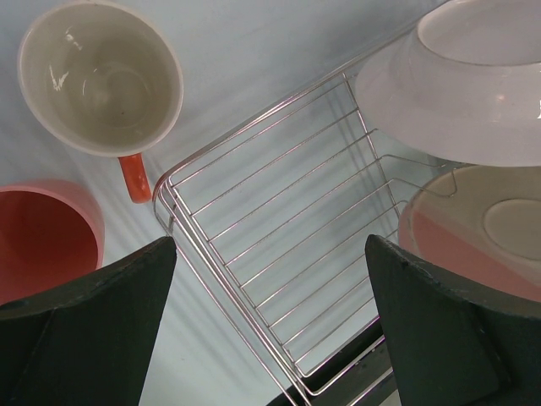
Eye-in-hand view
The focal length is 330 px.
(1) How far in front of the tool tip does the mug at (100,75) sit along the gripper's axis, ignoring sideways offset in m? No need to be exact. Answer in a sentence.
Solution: The remaining forward travel before the fingers are even with the mug at (100,75) is 0.16 metres.
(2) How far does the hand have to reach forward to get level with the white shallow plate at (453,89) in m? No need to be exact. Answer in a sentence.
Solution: Along where the gripper points, the separation between its tips and the white shallow plate at (453,89) is 0.12 metres.
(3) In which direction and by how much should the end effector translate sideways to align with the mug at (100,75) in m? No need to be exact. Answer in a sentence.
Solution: Compared with the fingertips, the mug at (100,75) sits off to the side by 0.13 metres to the left.
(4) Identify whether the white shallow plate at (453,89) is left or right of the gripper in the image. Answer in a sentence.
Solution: With respect to the fingers, the white shallow plate at (453,89) is located on the right.
